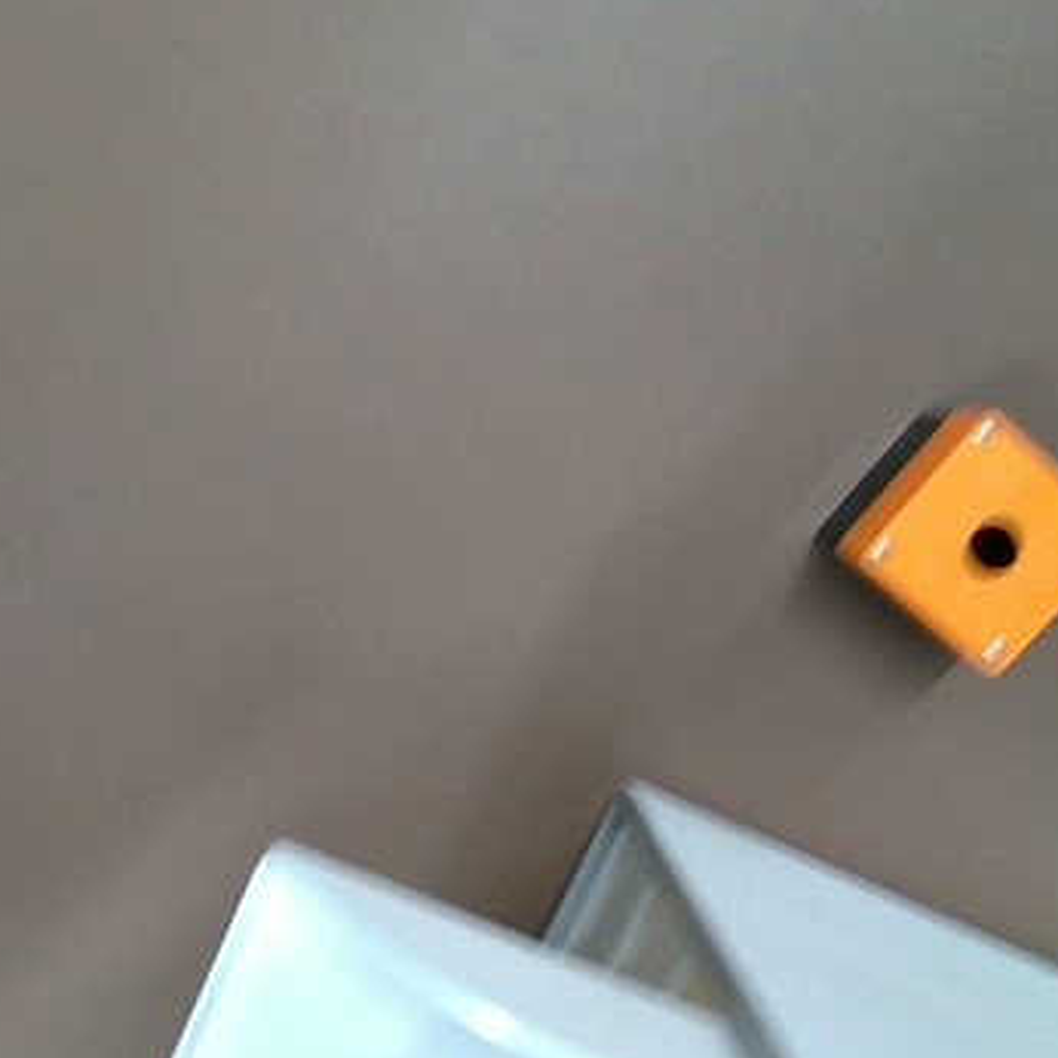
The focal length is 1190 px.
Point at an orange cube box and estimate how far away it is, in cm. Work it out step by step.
Pixel: (970, 525)
Edge pixels: (905, 609), (1045, 455)
Size in the image = √((1045 - 905)² + (609 - 455)²) = 208 px
Physical size ≈ 7.8 cm
Depth = focal length × physical size / size in the image = 1190 × 7.8 / 208 = 44.6 cm
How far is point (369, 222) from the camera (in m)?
0.487
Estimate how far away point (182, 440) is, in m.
0.509
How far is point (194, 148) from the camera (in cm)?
47.9
